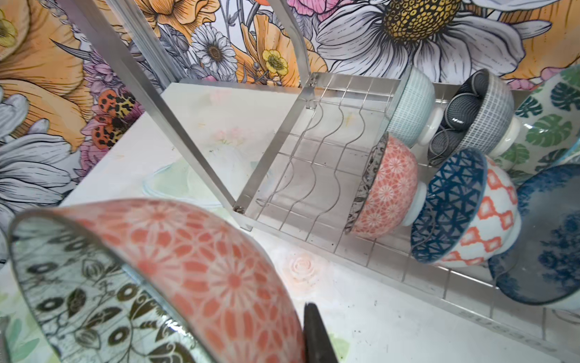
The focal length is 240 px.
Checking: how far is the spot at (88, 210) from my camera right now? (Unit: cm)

6.2 cm

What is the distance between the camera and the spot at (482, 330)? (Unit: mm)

242 mm

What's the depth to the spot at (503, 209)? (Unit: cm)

18.1 cm

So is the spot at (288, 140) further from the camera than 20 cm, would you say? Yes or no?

yes

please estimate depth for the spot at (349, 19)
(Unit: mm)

401 mm

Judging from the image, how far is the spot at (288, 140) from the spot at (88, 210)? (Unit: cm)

39.9 cm

